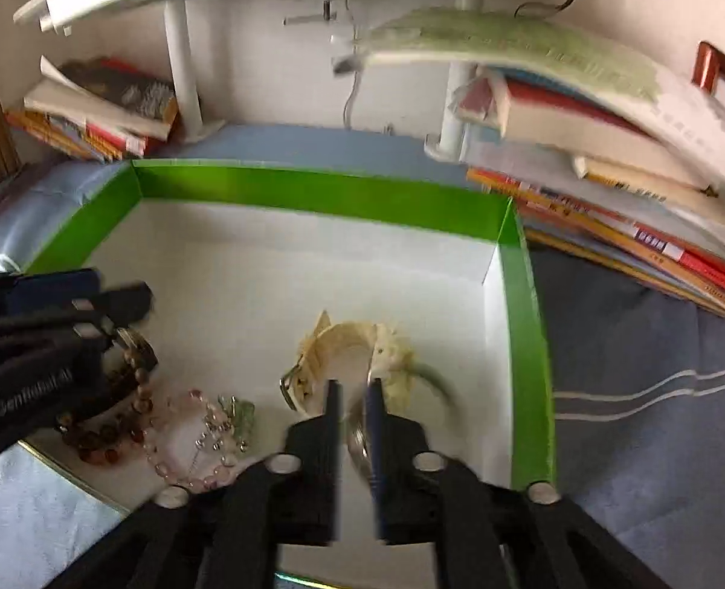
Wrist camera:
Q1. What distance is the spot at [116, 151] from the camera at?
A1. roughly 37.4 centimetres

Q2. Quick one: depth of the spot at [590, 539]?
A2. roughly 4.9 centimetres

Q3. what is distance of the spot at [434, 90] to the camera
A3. roughly 41.7 centimetres

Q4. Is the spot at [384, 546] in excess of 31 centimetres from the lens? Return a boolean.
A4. false

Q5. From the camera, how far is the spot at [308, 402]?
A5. roughly 18.1 centimetres

